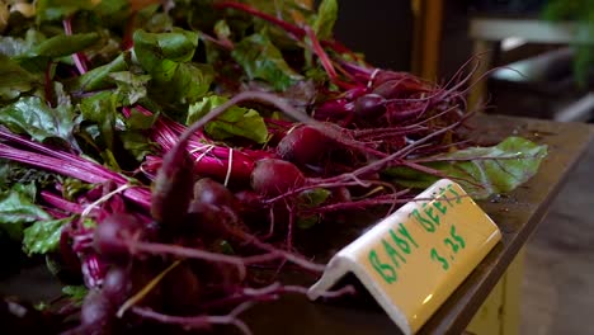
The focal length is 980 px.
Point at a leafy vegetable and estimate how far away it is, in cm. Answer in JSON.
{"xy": [481, 168], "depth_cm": 76.9}
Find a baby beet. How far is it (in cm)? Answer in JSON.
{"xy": [276, 177], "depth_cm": 65.9}
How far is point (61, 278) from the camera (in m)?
0.646
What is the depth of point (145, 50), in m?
0.717
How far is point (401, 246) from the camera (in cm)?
60.6
